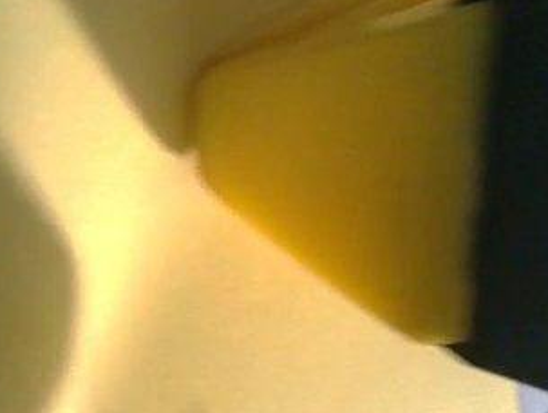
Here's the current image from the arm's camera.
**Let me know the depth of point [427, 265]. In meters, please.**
0.068

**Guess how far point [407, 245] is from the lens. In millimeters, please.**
69

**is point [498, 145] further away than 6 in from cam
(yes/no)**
No

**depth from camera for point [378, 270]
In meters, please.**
0.072

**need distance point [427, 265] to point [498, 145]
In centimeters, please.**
1.3

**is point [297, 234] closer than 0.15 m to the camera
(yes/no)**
Yes

